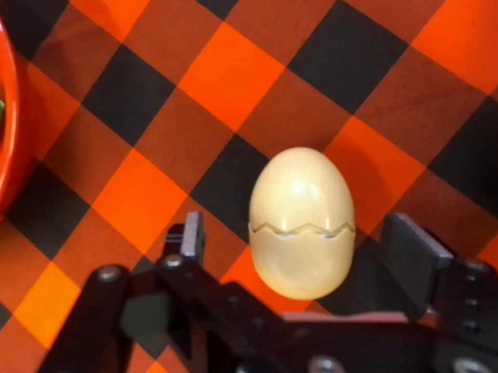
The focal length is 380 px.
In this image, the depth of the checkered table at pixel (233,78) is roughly 8 inches.
